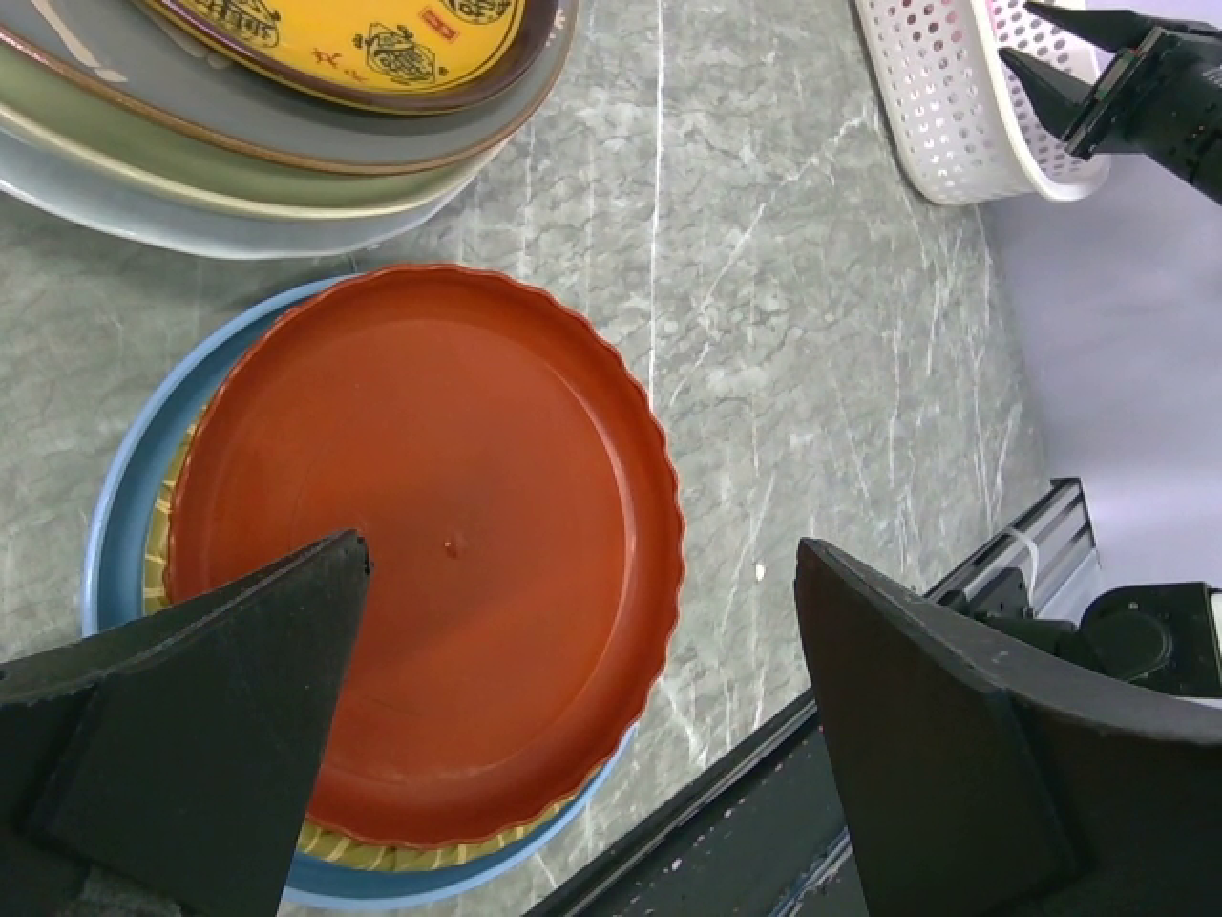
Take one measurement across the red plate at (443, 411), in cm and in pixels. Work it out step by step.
Actual size: about 17.1 cm
Edge pixels: (290, 312), (586, 776)
Size in pixels = sqrt((586 - 290)^2 + (776 - 312)^2) = 550 px
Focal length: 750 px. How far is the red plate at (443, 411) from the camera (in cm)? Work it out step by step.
Depth = focal length * actual size / size in pixels = 750 * 17.1 / 550 = 23.3 cm
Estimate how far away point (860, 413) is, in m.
0.468
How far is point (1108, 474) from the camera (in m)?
0.693
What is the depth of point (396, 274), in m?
0.218
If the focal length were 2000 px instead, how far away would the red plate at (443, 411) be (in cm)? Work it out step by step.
Depth = focal length * actual size / size in pixels = 2000 * 17.1 / 550 = 62.2 cm
